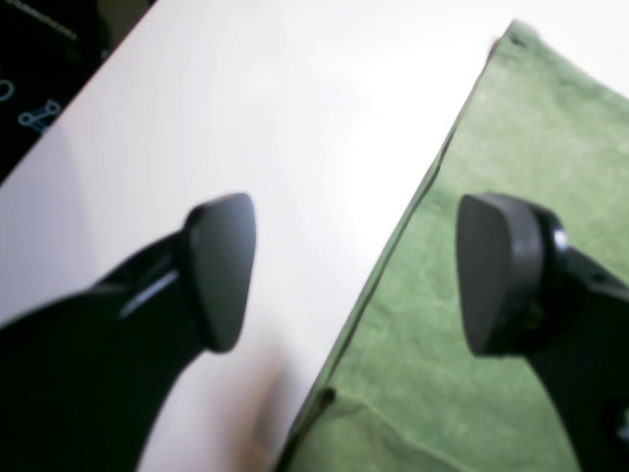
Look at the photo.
direct distance the spot at pixel (262, 185)–the t-shirt near (578, 196) = 8.0 inches.
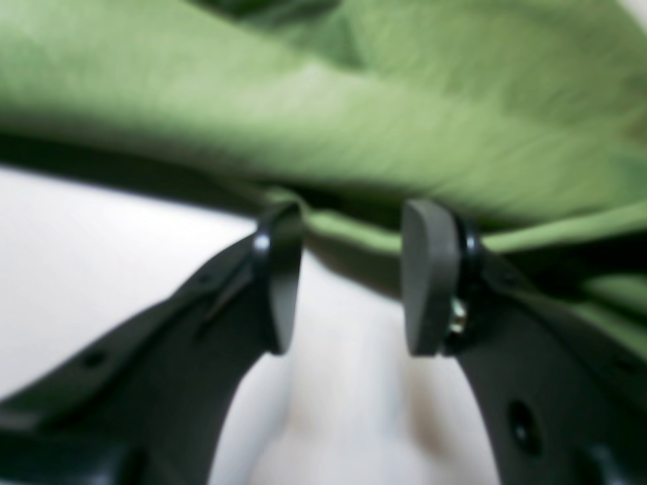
direct distance the spot at pixel (294, 463)–the spot at pixel (104, 122) = 5.2 inches.
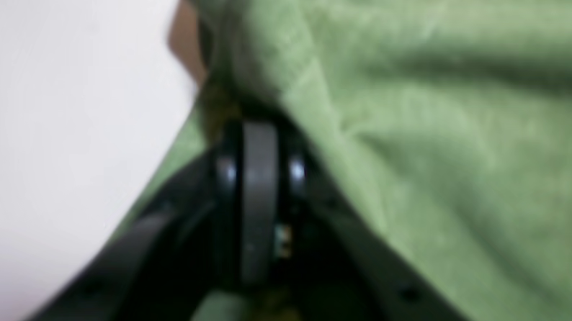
direct distance the spot at pixel (429, 82)–the spot at pixel (60, 101) = 4.6 inches.
